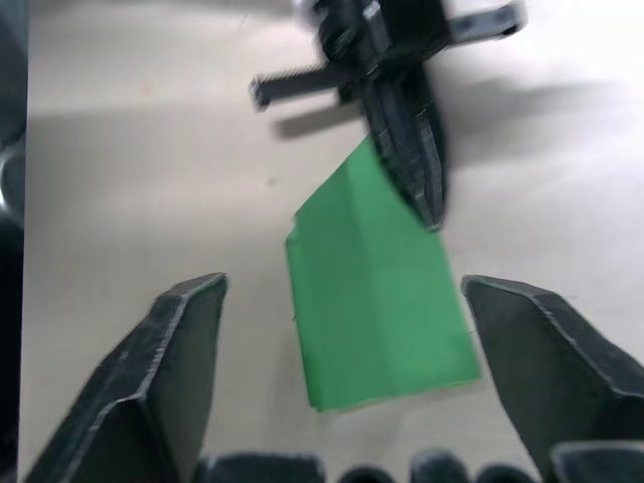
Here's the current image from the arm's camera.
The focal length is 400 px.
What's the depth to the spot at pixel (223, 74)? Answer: 8 inches
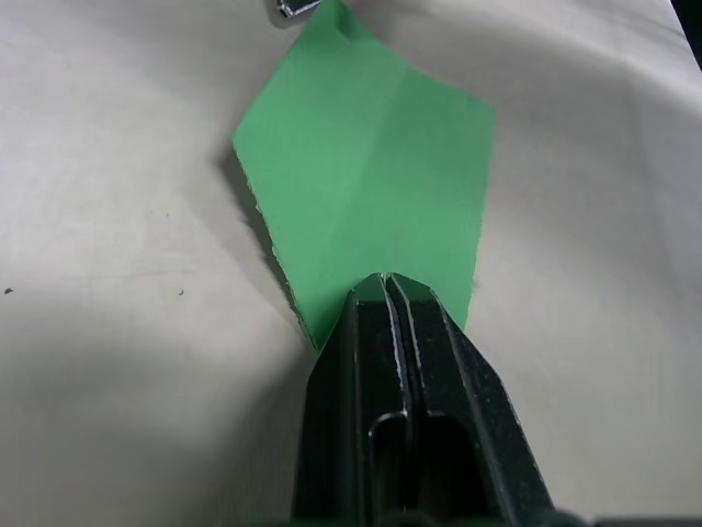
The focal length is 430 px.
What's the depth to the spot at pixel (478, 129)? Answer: 6 inches
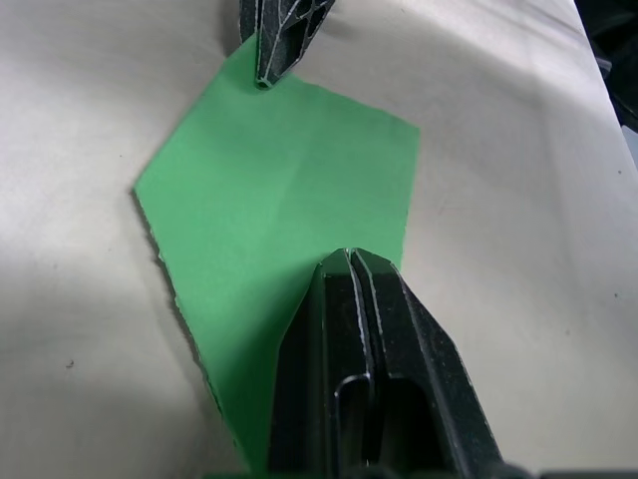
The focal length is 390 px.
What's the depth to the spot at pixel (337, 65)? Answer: 6 inches
